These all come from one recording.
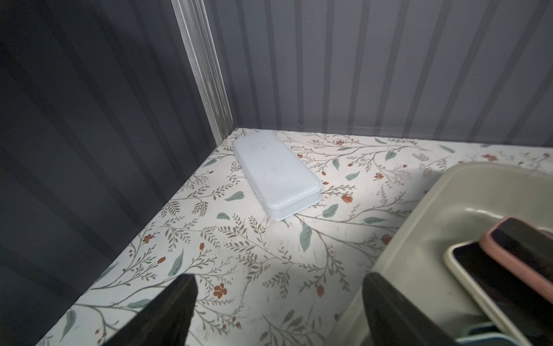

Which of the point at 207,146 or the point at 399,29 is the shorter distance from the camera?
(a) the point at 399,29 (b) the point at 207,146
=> a
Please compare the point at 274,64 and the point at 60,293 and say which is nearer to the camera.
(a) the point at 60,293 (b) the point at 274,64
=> a
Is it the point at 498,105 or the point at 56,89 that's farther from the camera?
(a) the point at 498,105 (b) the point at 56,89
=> a
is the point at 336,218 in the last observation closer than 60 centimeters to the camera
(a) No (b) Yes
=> b
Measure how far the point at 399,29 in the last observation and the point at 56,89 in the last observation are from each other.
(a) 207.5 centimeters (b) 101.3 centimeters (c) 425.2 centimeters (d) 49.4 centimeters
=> d
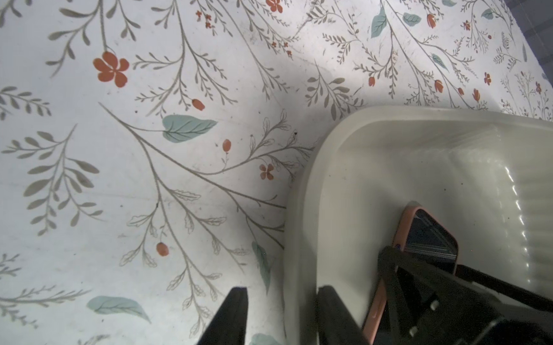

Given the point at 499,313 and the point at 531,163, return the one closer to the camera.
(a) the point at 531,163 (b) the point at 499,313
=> b
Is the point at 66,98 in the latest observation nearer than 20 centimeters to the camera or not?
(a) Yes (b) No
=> a
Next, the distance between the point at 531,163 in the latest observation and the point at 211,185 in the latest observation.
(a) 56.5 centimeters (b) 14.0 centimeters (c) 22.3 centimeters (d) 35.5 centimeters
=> d
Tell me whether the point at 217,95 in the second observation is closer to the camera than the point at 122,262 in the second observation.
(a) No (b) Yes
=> a
